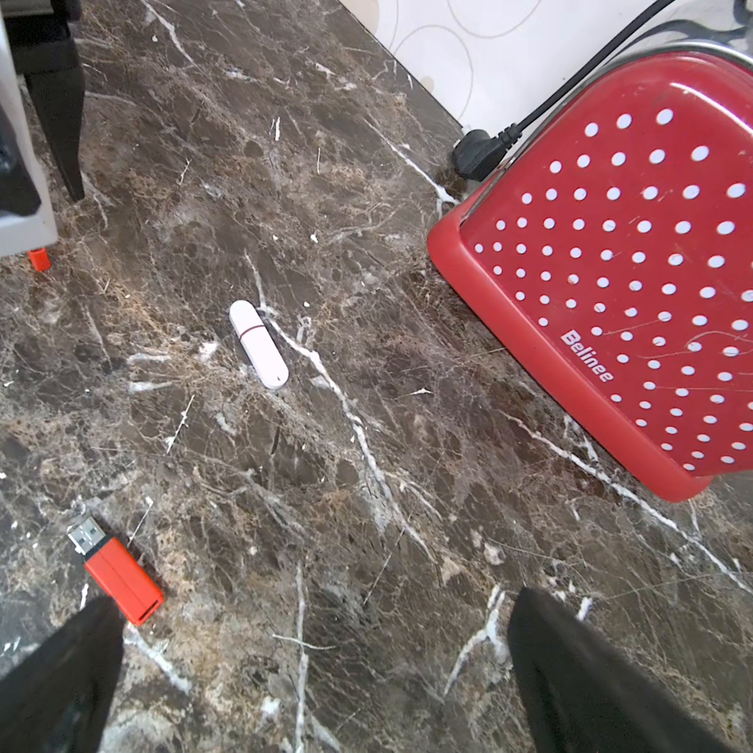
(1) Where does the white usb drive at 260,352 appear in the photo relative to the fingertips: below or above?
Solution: The white usb drive at 260,352 appears above the fingertips in the photo.
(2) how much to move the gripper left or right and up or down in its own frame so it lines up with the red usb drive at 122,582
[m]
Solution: In the gripper's frame, pointing the fingers straight at the red usb drive at 122,582 calls for a shift of 0.096 m to the left and 0.085 m down.
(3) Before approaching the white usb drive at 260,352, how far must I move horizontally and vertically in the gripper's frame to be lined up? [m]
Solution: Move 0.040 m to the left and 0.020 m down.
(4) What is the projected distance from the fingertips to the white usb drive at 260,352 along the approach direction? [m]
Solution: Approximately 0.182 m.
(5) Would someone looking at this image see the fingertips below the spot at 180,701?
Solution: No.
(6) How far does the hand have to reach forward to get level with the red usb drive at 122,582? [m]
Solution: Roughly 0.076 m.
